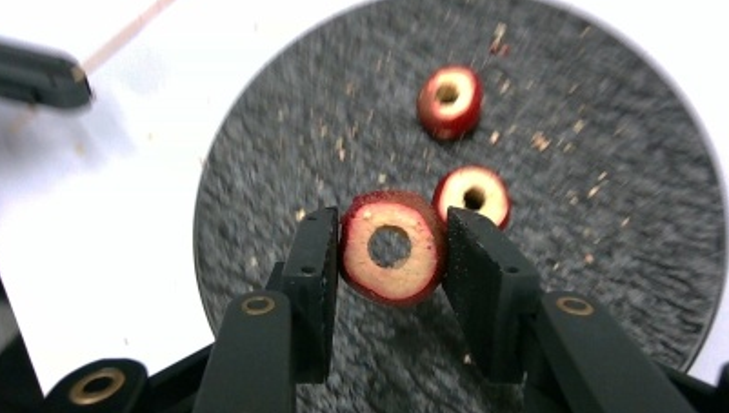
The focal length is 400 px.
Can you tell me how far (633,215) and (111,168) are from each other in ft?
0.869

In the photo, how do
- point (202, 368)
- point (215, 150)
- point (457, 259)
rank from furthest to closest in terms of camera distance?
point (215, 150), point (457, 259), point (202, 368)

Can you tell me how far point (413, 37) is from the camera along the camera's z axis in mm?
191

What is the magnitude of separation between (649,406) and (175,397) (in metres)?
0.066

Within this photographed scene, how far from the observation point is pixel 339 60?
19.7cm

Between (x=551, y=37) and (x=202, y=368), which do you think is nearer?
(x=202, y=368)

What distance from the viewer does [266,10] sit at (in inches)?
9.42

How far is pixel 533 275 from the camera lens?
0.070 m

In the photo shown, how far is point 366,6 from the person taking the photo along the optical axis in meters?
0.195

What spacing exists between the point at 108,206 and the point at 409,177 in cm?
17.3

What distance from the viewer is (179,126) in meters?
0.228

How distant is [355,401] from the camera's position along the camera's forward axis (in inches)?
5.93

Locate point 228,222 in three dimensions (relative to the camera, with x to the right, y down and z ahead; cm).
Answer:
(-6.3, 0.8, 18.2)

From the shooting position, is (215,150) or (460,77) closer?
(460,77)

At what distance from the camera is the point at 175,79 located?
0.239 meters

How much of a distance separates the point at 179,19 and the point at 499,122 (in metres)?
0.214

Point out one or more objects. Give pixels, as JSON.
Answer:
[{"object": "held ring", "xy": [393, 284]}, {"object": "red cored fruit ring", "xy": [393, 248]}]

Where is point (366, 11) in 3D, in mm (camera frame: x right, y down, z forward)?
(1, -97, 195)
